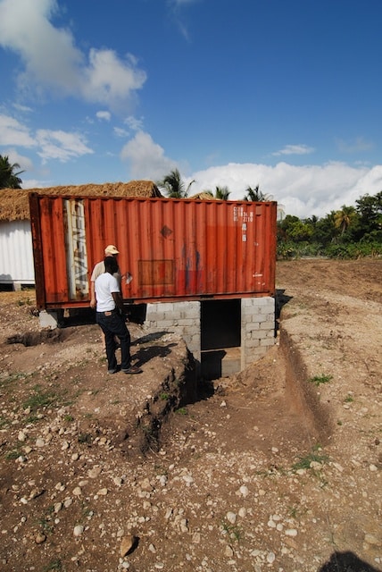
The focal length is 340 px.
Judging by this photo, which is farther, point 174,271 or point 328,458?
point 174,271

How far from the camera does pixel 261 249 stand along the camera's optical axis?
819 centimetres

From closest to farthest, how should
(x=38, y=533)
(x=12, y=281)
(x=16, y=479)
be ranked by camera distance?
(x=38, y=533)
(x=16, y=479)
(x=12, y=281)

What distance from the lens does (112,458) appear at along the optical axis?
382 cm

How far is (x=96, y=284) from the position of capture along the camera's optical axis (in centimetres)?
502

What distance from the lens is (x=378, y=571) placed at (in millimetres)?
2652

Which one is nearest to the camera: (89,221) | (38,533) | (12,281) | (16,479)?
(38,533)

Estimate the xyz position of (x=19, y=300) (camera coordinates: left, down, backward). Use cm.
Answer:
(508, 44, -1012)

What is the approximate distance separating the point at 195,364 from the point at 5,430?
14.9 ft

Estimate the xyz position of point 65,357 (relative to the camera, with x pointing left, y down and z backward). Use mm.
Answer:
(2223, 1274, -6066)

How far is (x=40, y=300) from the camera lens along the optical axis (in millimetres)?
7086

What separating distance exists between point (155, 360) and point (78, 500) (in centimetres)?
294

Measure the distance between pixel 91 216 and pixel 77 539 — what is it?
18.5ft

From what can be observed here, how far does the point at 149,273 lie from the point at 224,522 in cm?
521

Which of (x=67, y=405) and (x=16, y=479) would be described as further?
(x=67, y=405)

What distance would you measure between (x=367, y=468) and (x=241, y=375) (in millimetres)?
4709

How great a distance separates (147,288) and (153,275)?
0.30 metres

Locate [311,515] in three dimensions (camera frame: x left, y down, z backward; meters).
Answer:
(-1.12, 2.11, -3.16)

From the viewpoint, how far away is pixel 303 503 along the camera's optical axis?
3.30m

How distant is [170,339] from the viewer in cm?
729

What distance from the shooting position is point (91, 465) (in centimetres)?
367

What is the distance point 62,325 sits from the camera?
300 inches

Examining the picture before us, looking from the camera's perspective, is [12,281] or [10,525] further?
[12,281]
